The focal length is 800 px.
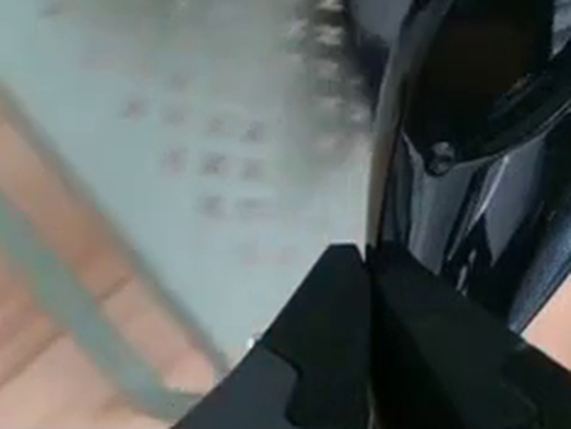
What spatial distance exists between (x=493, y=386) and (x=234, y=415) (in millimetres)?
22

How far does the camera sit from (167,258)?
0.665 feet

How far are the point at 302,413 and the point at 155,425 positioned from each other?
0.962 ft

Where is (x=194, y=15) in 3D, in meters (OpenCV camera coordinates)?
(-0.025, -0.055, 0.216)

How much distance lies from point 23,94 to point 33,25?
0.018m

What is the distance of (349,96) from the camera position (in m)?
0.233

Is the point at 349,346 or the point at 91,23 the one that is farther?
the point at 91,23

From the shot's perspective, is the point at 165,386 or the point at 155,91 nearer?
the point at 155,91

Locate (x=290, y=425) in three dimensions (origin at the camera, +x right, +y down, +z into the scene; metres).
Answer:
(0.000, 0.016, 0.062)

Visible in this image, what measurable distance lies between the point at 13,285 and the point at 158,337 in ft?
0.211

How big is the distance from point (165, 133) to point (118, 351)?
16.0cm

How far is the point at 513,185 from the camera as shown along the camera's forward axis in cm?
13.1

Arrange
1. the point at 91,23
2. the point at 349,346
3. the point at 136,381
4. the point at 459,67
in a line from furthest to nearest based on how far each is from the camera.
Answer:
the point at 136,381 → the point at 91,23 → the point at 459,67 → the point at 349,346

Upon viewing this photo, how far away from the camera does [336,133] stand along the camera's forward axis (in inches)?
9.01

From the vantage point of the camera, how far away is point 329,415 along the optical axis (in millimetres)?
63

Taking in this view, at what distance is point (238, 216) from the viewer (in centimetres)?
21.1

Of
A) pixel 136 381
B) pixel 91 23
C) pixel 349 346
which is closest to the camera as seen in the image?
pixel 349 346

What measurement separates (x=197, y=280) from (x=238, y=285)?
1.1cm

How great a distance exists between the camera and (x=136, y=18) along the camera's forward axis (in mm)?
209

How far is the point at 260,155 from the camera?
0.711 feet

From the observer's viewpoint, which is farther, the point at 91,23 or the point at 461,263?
the point at 91,23

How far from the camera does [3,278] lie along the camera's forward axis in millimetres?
326

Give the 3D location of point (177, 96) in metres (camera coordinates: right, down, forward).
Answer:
(-0.028, -0.031, 0.209)
